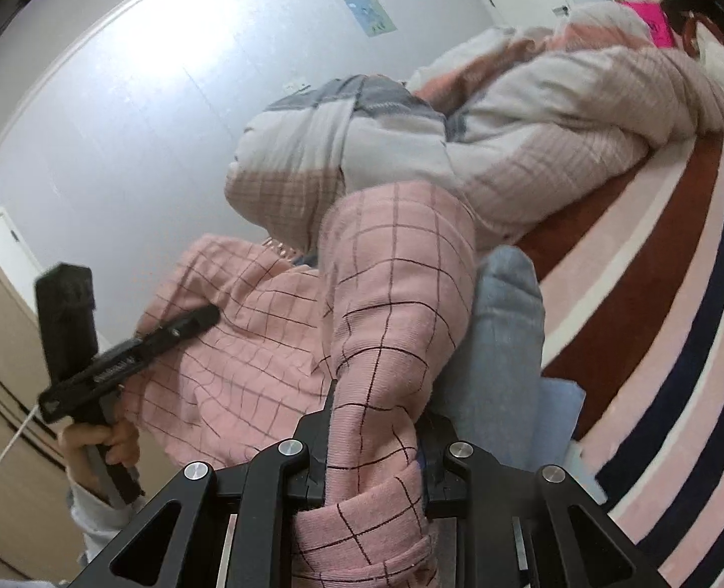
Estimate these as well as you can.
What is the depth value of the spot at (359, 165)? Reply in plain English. The range from the camera to the spot at (359, 165) is 39.7 centimeters.
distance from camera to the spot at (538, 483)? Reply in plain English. The depth of the spot at (538, 483) is 5.9 centimeters.
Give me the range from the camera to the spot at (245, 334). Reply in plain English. The range from the camera to the spot at (245, 334) is 21.9 centimeters.
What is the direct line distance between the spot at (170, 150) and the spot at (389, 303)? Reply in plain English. A string stretched from the spot at (170, 150) to the spot at (389, 303) would measure 210.2 centimeters.
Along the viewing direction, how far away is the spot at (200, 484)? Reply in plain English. The distance from the camera to the spot at (200, 484) is 6.0 centimeters.
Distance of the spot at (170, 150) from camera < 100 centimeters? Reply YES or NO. NO
